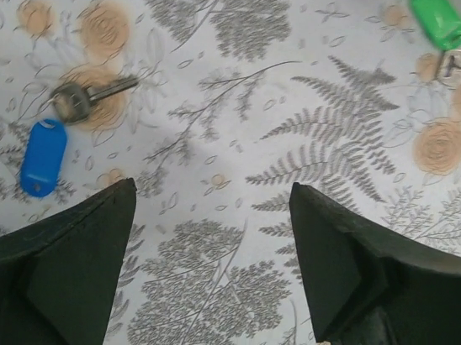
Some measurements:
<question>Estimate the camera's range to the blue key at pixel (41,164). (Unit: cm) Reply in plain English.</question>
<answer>The blue key at pixel (41,164) sits about 21.5 centimetres away.</answer>
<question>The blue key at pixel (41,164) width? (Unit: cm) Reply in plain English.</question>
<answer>It measures about 2.2 centimetres.</answer>
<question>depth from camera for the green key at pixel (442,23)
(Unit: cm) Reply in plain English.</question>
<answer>The camera is 23.4 centimetres from the green key at pixel (442,23).</answer>
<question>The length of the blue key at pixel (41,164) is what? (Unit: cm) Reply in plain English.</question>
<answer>I'd say 4.8 centimetres.</answer>
